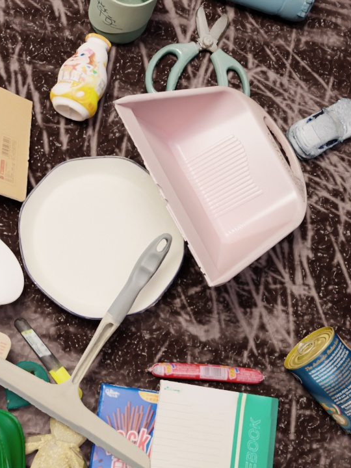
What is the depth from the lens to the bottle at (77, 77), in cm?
76.9
